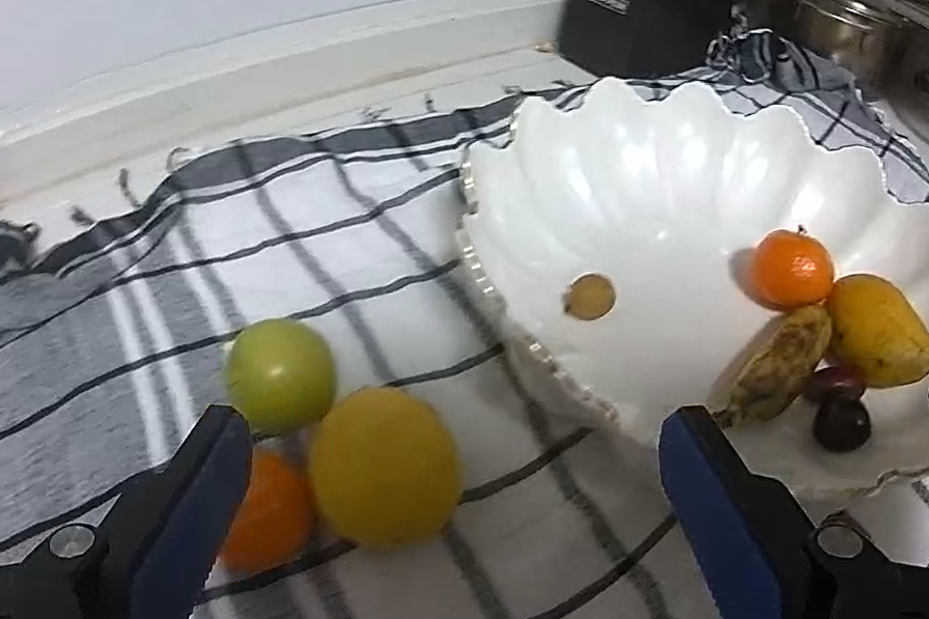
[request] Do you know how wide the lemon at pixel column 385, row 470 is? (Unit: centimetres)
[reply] About 5.2 centimetres
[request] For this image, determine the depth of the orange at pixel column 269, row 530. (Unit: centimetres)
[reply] About 20.2 centimetres
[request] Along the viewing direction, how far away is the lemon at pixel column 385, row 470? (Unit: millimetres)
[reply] About 204 millimetres
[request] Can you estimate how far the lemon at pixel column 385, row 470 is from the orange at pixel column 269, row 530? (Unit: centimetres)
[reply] About 4.8 centimetres
